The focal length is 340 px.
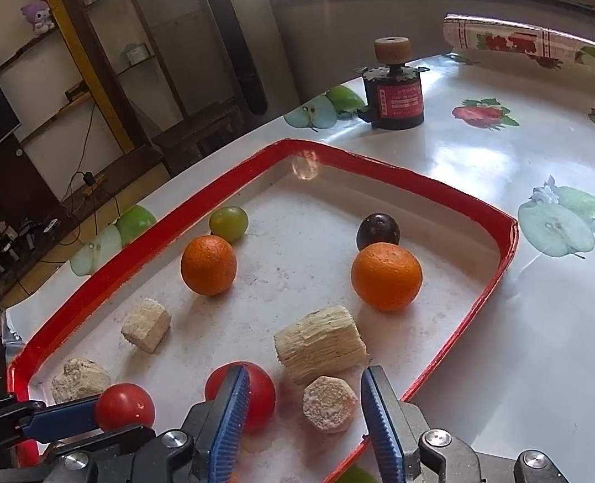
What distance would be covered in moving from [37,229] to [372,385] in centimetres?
208.3

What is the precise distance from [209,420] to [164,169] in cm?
175.3

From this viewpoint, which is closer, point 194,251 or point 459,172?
point 194,251

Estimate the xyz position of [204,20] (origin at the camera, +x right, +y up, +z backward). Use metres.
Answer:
(-0.526, 1.293, -1.606)

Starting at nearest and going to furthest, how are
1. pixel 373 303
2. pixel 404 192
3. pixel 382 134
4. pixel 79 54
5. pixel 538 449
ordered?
pixel 538 449 → pixel 373 303 → pixel 404 192 → pixel 382 134 → pixel 79 54

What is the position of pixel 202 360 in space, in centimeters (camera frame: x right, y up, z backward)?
(-5.4, -6.6, -17.8)

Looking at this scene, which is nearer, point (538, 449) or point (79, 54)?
point (538, 449)

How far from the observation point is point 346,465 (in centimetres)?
9.8

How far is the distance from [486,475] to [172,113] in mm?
2114

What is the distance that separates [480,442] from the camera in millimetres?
111

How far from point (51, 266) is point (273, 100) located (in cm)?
151.3

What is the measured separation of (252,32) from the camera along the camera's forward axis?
5.181ft

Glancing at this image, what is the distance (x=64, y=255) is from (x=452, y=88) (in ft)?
5.732

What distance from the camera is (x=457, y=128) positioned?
300mm

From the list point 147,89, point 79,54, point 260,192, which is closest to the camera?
point 260,192

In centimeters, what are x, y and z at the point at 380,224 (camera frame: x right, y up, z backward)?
(4.6, 1.0, -18.6)

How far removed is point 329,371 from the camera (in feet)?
0.474

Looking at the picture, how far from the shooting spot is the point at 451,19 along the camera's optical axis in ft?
1.280

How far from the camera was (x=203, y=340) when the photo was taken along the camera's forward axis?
18.8 cm

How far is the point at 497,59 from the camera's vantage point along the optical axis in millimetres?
387

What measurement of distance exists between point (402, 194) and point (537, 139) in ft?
0.591

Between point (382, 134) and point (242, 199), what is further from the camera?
point (382, 134)

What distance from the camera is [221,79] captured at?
1.864 meters
